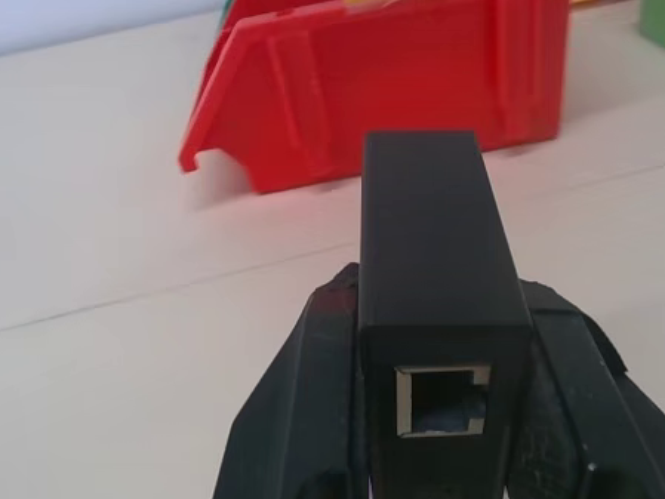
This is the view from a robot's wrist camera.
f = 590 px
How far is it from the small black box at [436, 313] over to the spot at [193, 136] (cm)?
About 21.4 centimetres
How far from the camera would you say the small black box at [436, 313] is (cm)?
About 6.4 centimetres
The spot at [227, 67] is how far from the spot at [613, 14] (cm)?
About 30.0 centimetres
